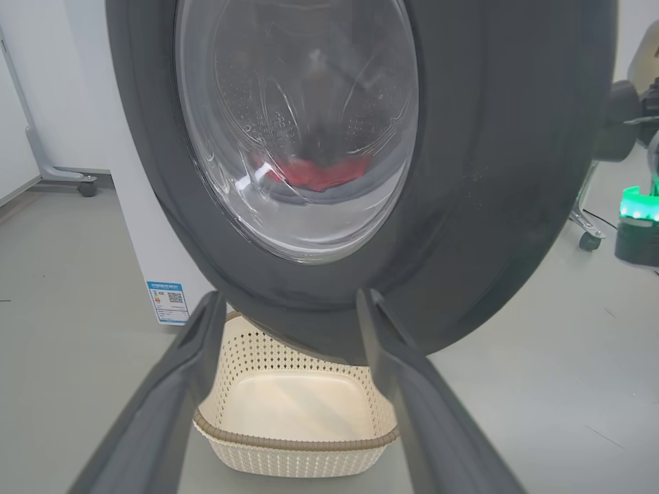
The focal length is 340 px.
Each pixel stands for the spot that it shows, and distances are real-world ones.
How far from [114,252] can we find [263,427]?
63.8 centimetres

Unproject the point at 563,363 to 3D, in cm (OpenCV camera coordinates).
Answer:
(44.0, 22.2, 69.3)

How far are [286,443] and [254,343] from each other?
0.220 meters

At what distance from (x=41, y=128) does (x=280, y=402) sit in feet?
3.815

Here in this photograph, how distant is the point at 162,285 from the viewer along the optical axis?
572 millimetres

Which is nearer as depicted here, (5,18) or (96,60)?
(96,60)

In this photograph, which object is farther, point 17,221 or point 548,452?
point 17,221

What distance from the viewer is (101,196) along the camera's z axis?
42.85 inches

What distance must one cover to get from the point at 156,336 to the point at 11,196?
2.633 ft

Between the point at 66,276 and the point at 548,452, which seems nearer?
the point at 548,452

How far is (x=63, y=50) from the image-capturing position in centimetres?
84.9

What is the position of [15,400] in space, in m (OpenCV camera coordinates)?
(-0.521, 0.259, 0.494)

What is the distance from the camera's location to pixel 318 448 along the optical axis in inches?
14.13

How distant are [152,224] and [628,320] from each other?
101.0 centimetres

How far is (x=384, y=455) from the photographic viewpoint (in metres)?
0.503

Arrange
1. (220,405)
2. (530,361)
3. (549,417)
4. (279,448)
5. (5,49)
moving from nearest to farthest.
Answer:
(279,448)
(220,405)
(549,417)
(530,361)
(5,49)

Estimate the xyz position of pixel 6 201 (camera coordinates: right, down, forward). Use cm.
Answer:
(-100.3, -14.2, 91.7)

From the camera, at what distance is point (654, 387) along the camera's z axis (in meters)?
0.667

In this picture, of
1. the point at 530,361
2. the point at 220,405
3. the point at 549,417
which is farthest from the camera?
the point at 530,361

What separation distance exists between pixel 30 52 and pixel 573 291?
159.7cm

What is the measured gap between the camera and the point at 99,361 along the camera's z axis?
57.6 cm

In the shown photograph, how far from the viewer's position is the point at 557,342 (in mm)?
738

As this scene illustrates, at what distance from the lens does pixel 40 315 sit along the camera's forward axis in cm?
64.5
